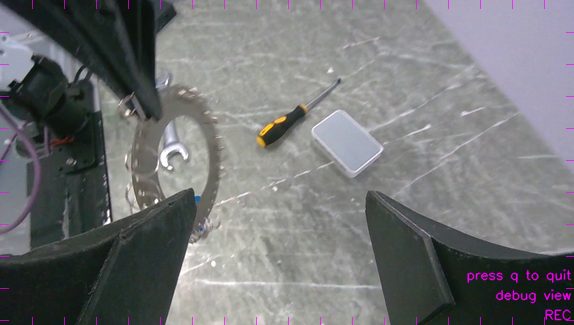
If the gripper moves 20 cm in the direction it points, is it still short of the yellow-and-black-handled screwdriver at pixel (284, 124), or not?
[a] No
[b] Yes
[b] Yes
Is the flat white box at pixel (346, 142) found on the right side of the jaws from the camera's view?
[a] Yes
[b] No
[a] Yes
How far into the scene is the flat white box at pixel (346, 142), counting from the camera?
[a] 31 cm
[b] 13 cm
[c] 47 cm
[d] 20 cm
[c] 47 cm
